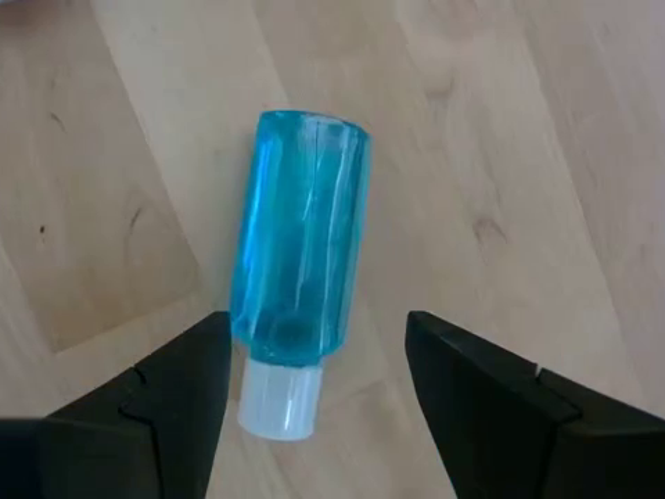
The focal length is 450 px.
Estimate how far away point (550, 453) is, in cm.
5.9
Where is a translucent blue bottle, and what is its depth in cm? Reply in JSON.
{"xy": [299, 261], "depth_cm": 11.9}
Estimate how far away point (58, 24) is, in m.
0.126
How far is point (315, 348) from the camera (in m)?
0.118
